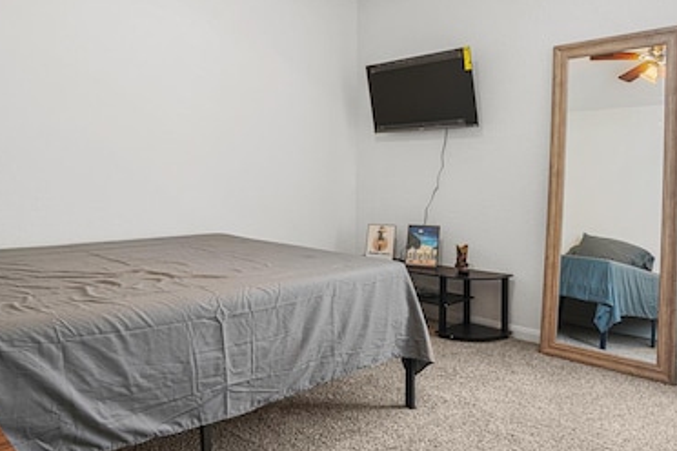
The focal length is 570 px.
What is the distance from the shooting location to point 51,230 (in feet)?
10.7

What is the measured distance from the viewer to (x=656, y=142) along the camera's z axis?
3.20m

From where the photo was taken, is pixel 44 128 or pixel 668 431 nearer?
pixel 668 431

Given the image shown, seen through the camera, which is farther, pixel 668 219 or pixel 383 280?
pixel 668 219

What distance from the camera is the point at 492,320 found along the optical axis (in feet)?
13.5

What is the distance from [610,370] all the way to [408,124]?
2157 mm

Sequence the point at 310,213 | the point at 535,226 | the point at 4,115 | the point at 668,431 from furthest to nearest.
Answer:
1. the point at 310,213
2. the point at 535,226
3. the point at 4,115
4. the point at 668,431

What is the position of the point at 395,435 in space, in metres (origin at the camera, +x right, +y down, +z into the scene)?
(0.23, 0.86, 2.44)

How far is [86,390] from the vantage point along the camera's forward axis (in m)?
1.68

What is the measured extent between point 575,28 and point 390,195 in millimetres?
1870

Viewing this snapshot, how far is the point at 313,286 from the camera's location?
7.53ft

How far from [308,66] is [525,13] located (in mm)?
1702

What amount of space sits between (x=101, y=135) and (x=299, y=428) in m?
2.14

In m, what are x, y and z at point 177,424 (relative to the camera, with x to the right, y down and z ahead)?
(-0.52, 0.64, 1.88)

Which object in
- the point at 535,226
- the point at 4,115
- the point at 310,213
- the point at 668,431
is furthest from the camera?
the point at 310,213

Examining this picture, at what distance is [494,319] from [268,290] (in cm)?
243

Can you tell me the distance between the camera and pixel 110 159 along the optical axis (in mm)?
3484

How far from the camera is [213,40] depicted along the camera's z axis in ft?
12.9

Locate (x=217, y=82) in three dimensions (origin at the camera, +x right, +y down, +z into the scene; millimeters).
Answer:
(-870, -1029, 3970)

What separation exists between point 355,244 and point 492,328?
1411 mm

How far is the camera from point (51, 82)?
3209 millimetres

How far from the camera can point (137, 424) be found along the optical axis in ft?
5.86

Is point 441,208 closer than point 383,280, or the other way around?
point 383,280
